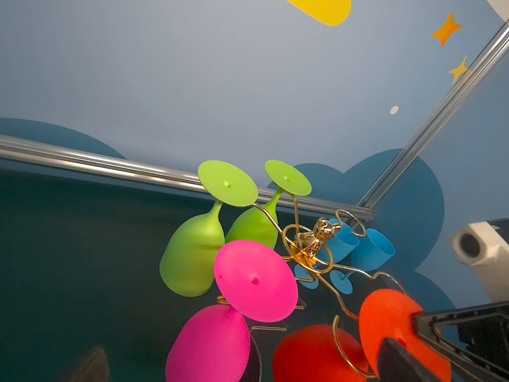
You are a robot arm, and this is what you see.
Relative to the camera, the disc seen at x=252, y=274 sits at a depth of 22.8 cm.
Relative to my fingers, the disc seen at x=252, y=274 is on my right.
